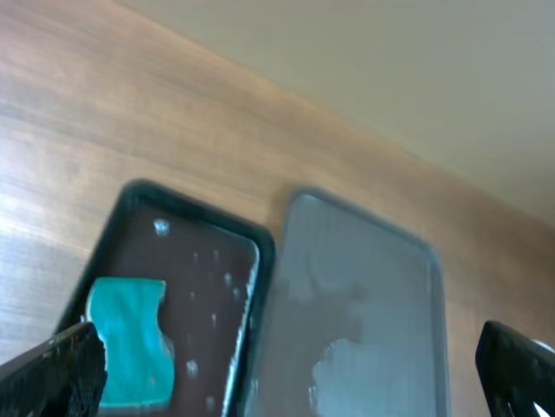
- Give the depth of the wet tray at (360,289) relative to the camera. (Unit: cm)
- 53.4 centimetres
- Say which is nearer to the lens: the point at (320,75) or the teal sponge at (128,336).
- the teal sponge at (128,336)
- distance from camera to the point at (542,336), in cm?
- 68.0 centimetres
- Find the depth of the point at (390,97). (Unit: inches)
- 24.8 inches
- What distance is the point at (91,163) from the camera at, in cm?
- 43.9 centimetres
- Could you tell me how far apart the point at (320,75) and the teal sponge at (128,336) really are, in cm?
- 47.7 centimetres
